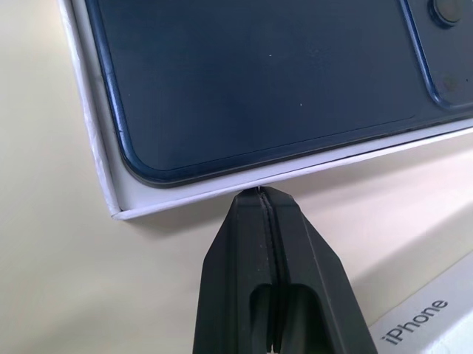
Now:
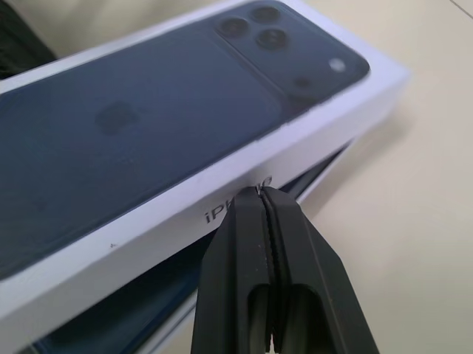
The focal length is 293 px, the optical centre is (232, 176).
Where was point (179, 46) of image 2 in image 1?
out of view
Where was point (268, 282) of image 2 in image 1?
on the gripper
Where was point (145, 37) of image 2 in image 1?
out of view
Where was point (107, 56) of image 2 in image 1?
out of view
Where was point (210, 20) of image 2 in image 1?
out of view
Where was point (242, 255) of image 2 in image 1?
on the gripper
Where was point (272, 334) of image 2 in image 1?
on the gripper
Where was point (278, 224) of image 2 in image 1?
on the gripper
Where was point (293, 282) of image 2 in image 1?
on the gripper
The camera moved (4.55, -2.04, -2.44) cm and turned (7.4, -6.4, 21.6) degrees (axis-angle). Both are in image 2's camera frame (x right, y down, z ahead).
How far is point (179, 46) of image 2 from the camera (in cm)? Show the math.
Same point in image 1: out of view, so can't triangulate
Estimated depth ≈ 12.2 cm
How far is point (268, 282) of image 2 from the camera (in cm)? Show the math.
Same point in image 1: it moves with the camera, so can't triangulate
Estimated depth ≈ 5.8 cm
